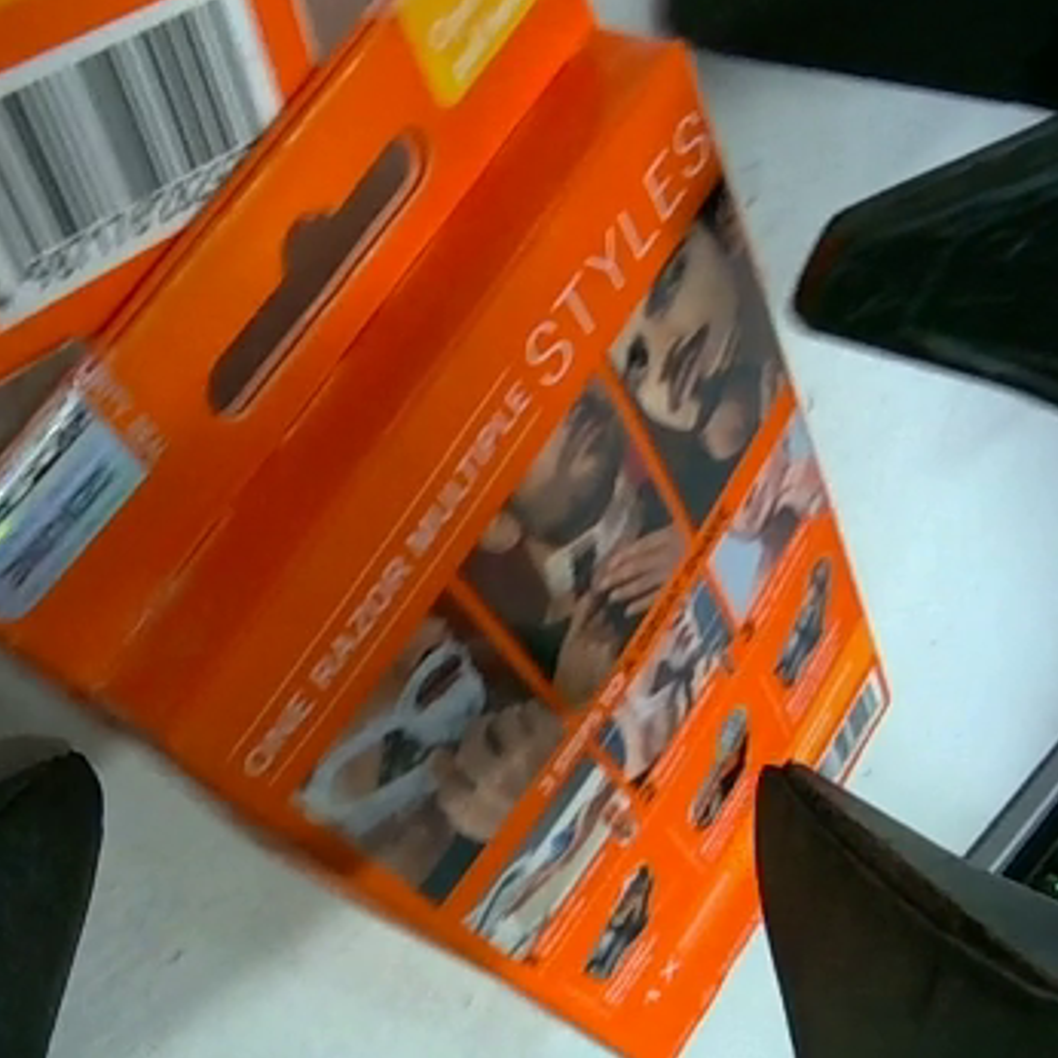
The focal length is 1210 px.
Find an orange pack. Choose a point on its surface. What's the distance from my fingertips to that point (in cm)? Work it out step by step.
Where the fingertips would meet: pixel (430, 782), depth: about 14.9 cm
Orange pack: pixel (420, 509), depth: about 12.9 cm
Forward = object depth - fingertip depth = 12.9 - 14.9 = -2.0 cm
Right of the fingertips: about 0.0 cm
Down from the fingertips: about -3.1 cm
Distance = sqrt(forward^2 + right^2 + down^2) = sqrt((-2.0)^2 + 0.0^2 + (-3.1)^2) = 3.7 cm
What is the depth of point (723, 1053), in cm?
33.2
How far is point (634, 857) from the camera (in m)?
0.20
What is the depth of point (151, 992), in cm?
17.4
